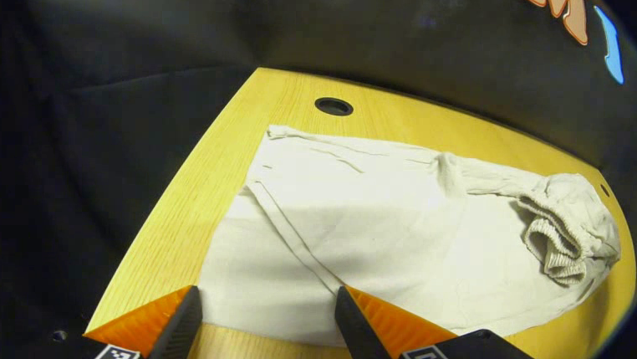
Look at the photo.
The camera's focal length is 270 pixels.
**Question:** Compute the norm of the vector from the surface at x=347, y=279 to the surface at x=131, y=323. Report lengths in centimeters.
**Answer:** 12 cm

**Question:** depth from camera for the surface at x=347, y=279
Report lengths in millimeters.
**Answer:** 157 mm

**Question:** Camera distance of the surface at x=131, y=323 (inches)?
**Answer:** 3 in

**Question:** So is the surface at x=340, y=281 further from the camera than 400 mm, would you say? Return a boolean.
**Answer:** False

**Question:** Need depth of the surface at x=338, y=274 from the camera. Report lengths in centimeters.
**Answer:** 16 cm

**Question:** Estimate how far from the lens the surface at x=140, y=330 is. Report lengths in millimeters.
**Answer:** 75 mm

